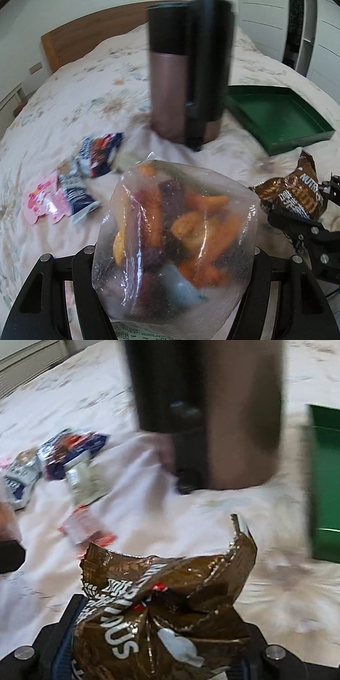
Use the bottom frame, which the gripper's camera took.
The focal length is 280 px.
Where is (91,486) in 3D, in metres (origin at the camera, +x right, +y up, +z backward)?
(-0.079, 0.024, -0.271)

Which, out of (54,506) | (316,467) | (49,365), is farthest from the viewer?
(49,365)

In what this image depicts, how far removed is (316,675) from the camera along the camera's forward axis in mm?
65

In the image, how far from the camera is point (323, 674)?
0.066 meters

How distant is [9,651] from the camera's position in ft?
0.529

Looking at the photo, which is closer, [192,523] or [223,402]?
[223,402]

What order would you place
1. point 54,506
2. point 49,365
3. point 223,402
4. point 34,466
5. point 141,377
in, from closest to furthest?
point 141,377 → point 223,402 → point 54,506 → point 34,466 → point 49,365

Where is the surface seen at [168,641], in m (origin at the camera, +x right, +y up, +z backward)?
(0.000, -0.038, -0.073)

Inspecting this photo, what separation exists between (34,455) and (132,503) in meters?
0.184

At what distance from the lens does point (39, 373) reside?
150.8 centimetres

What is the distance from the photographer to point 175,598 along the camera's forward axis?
8.2 cm

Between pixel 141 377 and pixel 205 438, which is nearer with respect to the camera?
pixel 141 377

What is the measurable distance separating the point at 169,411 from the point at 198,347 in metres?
0.059

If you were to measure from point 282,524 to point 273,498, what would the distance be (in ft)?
0.108

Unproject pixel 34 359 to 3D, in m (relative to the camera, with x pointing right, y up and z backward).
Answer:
(-0.850, 1.000, -1.433)

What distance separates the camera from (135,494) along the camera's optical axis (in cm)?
26.4

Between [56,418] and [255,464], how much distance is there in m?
0.382

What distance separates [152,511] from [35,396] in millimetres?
606

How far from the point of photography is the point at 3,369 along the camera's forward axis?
121.7 cm

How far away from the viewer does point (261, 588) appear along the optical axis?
17.4cm

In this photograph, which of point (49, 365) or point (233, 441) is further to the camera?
point (49, 365)

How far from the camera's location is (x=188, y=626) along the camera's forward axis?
7.6 centimetres

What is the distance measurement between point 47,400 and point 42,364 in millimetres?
1297
